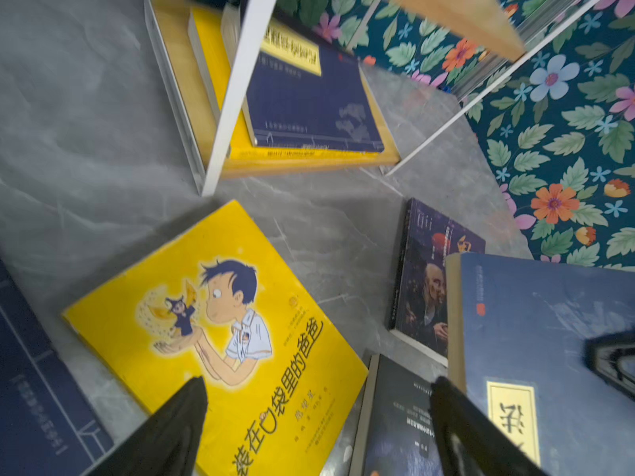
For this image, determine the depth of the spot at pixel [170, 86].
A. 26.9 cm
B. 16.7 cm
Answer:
A
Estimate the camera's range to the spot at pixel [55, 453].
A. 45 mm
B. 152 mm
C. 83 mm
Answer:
B
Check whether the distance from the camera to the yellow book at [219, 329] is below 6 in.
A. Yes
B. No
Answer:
B
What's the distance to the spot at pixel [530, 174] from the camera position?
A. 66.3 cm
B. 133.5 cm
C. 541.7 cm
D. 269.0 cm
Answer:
A
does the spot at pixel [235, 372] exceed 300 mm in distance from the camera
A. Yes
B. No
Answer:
B
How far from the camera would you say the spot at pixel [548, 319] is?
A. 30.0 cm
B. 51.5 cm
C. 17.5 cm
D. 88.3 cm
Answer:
C
